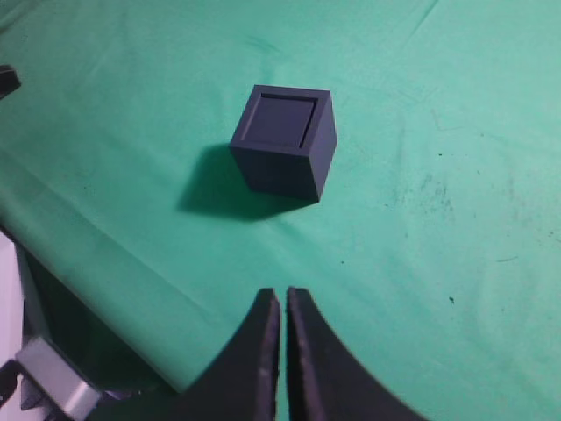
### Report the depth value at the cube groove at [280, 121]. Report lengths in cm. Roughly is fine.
41

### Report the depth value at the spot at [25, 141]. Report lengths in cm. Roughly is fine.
59

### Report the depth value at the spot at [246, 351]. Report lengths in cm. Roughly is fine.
8

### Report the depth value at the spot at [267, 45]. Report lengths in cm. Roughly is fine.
59

